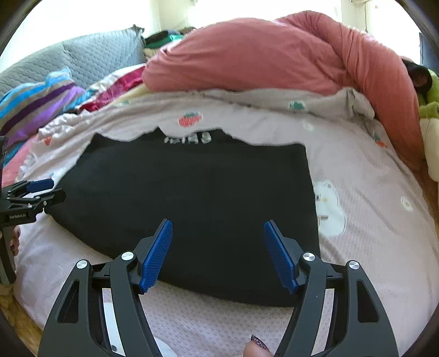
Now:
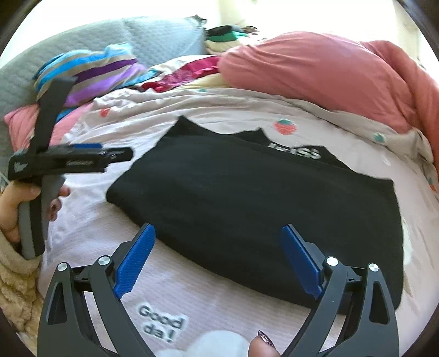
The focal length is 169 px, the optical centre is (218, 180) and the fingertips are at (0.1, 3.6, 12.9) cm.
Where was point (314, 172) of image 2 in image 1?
[208, 156]
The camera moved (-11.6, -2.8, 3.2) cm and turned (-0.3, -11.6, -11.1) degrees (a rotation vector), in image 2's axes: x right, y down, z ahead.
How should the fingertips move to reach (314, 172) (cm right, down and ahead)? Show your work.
Match in image 1: (208, 156)
Lens distortion: too large to triangulate
Estimated depth ≈ 23.0 cm
Right of the camera ≈ 14.9 cm
Down from the camera ≈ -1.2 cm
From the fingertips = (right, down, depth) - fingertips = (14.9, -1.2, 23.0) - (0.1, 3.6, 12.9) = (14.8, -4.8, 10.1) cm
Between the fingers? no
